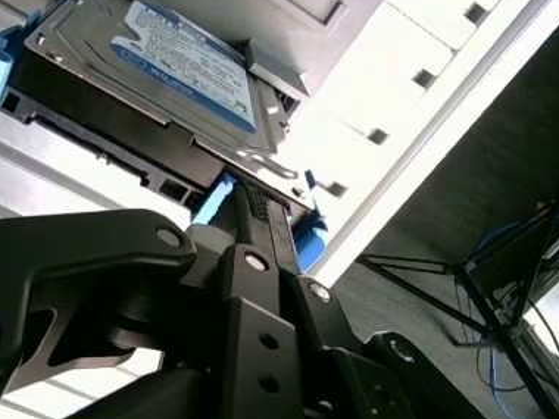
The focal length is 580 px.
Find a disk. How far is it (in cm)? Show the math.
Pixel: (181, 58)
Edges: (55, 9), (285, 134)
Apparent span = sqrt((285 - 55)**2 + (134 - 9)**2) = 262 px
Actual span ~ 9.5 cm
Distance from the camera = focal length * actual span / apparent span = 580 * 9.5 / 262 = 21.0 cm
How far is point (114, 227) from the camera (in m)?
0.11
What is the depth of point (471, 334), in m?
1.53
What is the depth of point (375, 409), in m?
0.09
